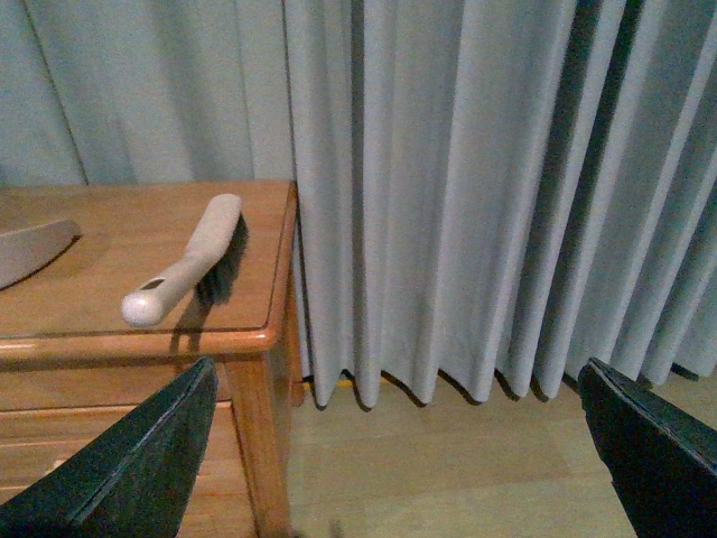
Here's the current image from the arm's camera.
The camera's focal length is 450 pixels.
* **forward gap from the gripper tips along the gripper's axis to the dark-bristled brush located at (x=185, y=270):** 23.8 centimetres
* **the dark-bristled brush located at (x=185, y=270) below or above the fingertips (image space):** above
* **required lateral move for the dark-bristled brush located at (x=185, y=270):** left
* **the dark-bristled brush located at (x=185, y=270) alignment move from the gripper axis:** left by 14.9 centimetres, down by 10.9 centimetres
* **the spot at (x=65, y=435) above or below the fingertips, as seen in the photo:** below
